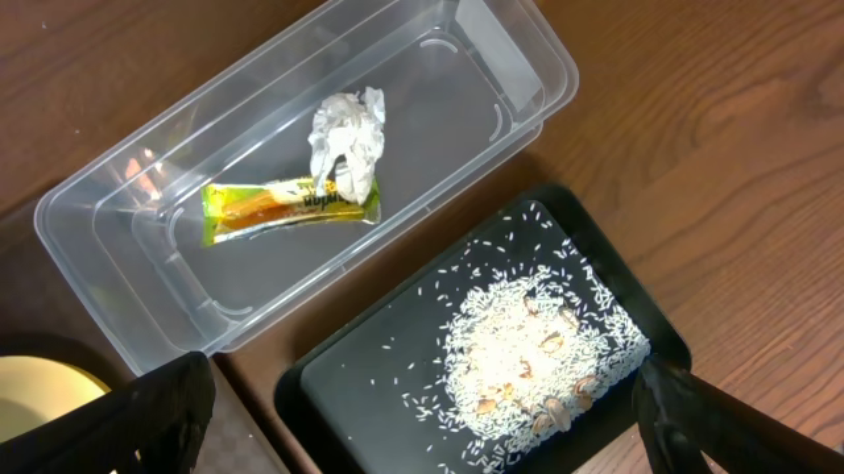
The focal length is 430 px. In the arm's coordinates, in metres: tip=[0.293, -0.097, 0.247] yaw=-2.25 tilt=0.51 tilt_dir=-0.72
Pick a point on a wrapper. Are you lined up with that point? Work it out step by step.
Wrapper: at (285, 204)
Where the gripper would land: (413, 302)
Gap right in the picture: about -0.098 m
Gap up in the picture: about 0.075 m
Picture right, in the arm's axes = (cos(yaw), sin(yaw)) = (cos(-2.25), sin(-2.25)) = (-0.628, -0.778)
Picture up, in the arm's axes = (-sin(yaw), cos(yaw)) = (0.778, -0.628)
Move = gap right * picture right + gap up * picture up = -0.098 * (-0.628, -0.778) + 0.075 * (0.778, -0.628) = (0.120, 0.029) m
Goal = tip + move = (0.293, -0.097) + (0.120, 0.029) = (0.413, -0.068) m
Length of the move = sqrt(0.120^2 + 0.029^2) = 0.123 m
Lined up (within 0.02 m)? 0.123 >= 0.02, so no
